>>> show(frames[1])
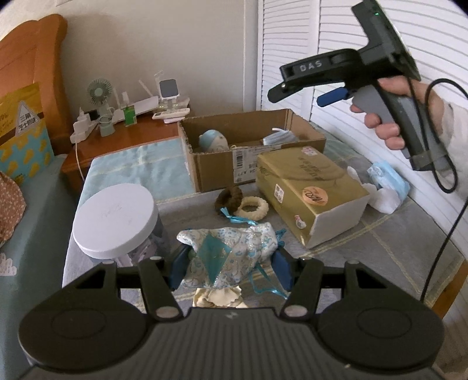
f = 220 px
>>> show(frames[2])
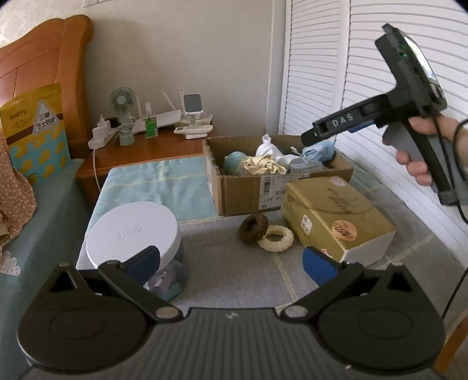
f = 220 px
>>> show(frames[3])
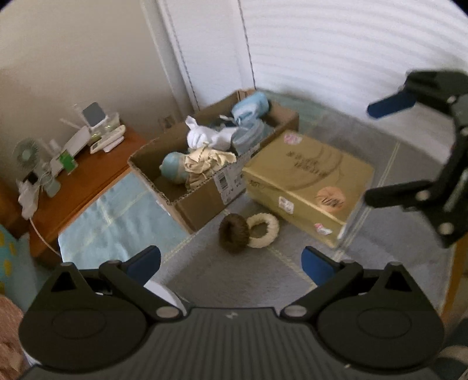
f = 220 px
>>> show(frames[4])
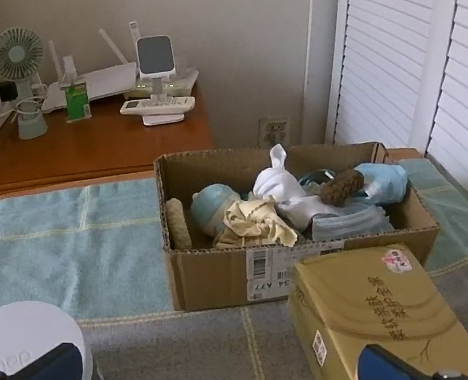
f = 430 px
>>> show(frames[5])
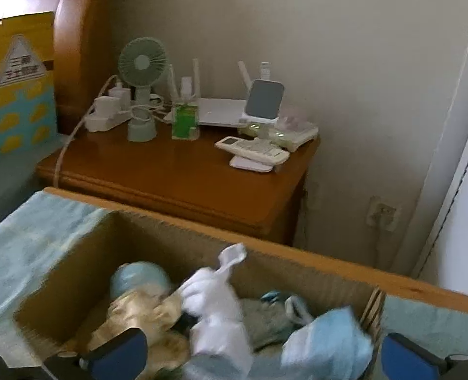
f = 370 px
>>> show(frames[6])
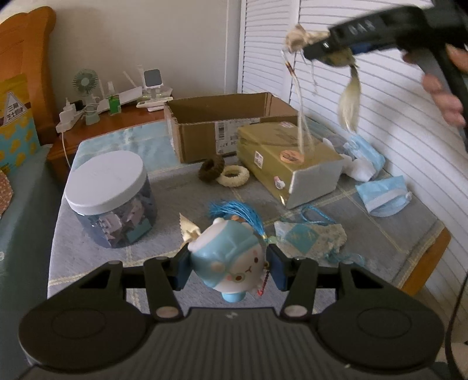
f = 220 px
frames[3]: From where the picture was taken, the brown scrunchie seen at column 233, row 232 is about 246 millimeters away.
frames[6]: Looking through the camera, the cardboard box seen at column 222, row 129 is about 316 millimeters away.
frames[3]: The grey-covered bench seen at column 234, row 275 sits 232 millimeters from the camera.
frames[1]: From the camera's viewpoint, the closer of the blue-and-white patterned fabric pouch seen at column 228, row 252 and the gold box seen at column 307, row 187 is the blue-and-white patterned fabric pouch.
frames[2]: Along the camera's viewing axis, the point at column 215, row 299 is 207 millimeters out.
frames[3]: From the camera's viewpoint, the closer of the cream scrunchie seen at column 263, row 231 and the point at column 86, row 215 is the cream scrunchie seen at column 263, row 231.
